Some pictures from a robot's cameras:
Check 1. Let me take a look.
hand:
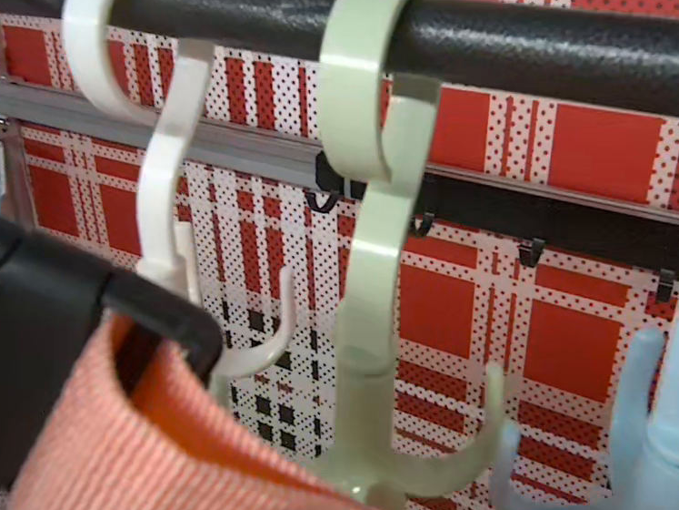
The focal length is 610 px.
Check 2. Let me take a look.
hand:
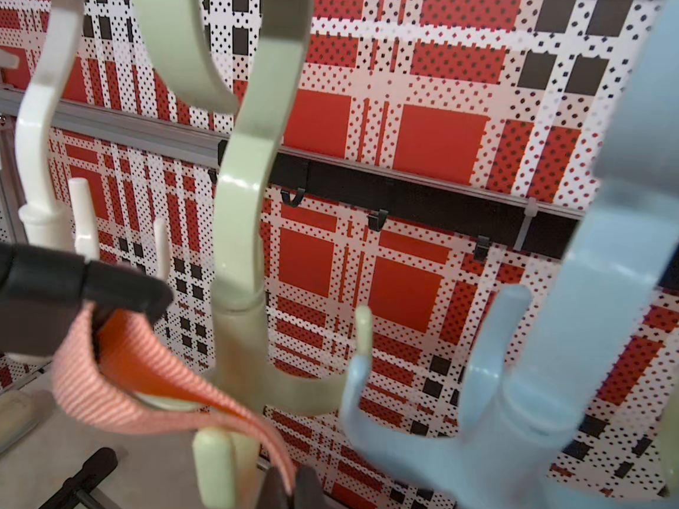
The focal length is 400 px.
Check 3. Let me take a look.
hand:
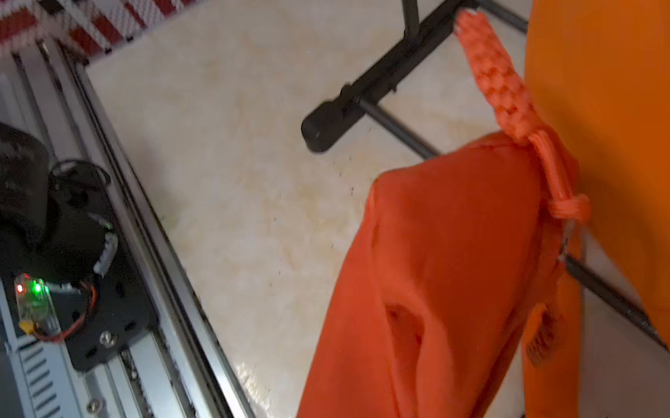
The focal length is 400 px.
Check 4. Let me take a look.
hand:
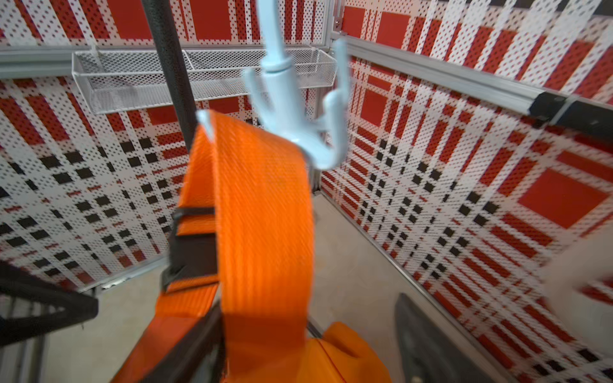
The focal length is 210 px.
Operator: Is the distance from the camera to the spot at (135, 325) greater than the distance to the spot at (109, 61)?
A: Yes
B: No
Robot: A: Yes
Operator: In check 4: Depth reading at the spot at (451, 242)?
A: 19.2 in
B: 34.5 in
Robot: A: 19.2 in
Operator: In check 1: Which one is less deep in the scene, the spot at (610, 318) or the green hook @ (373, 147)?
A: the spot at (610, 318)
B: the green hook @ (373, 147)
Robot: B: the green hook @ (373, 147)
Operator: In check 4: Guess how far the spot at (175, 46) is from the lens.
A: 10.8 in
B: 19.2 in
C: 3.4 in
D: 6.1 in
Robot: D: 6.1 in
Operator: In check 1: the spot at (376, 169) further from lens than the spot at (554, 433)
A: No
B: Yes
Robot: A: No
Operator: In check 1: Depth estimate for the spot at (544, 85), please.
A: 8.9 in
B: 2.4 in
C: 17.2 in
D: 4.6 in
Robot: D: 4.6 in
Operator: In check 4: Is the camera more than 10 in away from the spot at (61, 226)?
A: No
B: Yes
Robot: B: Yes
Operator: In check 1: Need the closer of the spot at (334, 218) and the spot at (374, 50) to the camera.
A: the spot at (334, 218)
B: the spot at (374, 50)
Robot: B: the spot at (374, 50)
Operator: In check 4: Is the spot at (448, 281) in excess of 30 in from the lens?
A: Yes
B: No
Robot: B: No
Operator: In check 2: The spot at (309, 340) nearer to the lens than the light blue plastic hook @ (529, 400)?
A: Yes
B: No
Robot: B: No
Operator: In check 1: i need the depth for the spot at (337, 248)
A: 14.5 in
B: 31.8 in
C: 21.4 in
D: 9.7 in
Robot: C: 21.4 in
